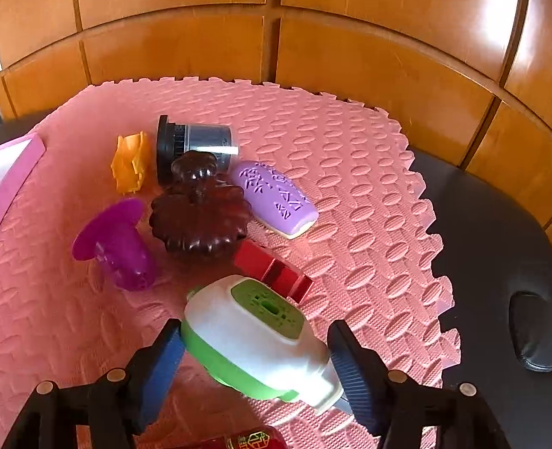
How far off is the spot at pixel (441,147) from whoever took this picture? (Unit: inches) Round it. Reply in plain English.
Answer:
It's about 16 inches away.
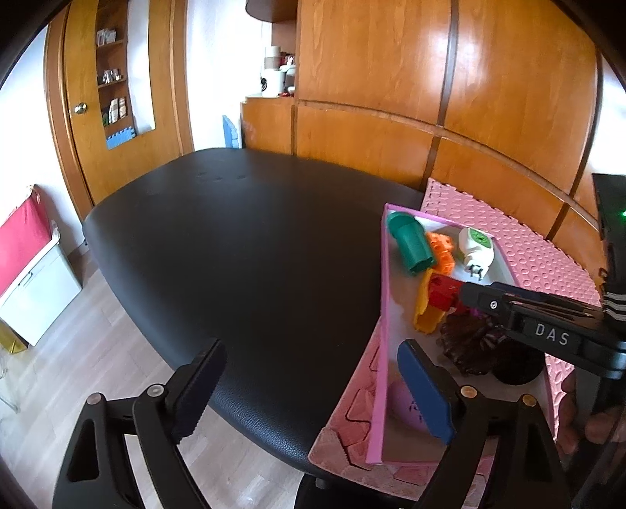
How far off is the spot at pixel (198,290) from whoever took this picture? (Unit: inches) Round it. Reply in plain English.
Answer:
It's about 11 inches away.
